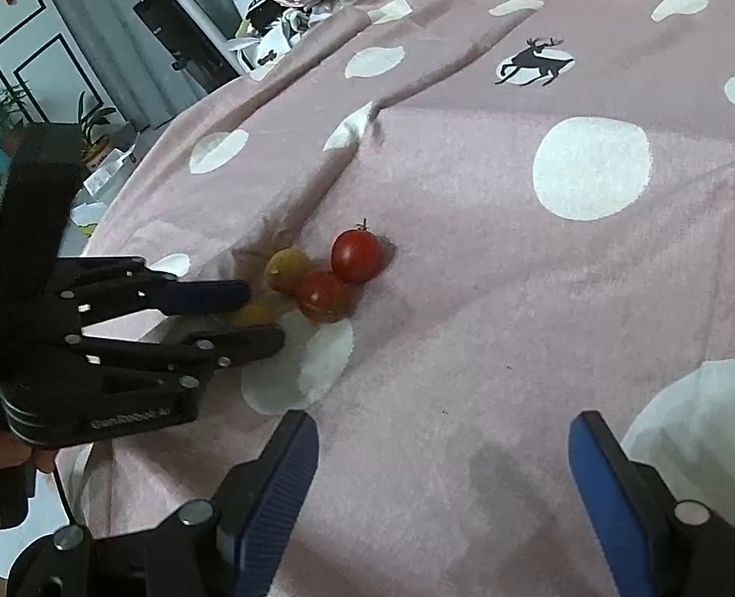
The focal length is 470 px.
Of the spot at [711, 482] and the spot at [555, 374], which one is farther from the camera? The spot at [555, 374]
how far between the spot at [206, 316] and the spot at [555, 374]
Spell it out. Seven inches
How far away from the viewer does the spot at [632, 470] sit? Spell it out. Three inches
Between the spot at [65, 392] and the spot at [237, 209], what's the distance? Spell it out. Ten inches
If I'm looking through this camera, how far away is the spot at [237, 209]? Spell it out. Fifteen inches
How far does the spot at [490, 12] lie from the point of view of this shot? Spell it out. Nineteen inches
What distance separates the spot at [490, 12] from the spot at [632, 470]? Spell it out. Twenty-two inches
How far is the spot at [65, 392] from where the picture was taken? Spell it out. Six inches
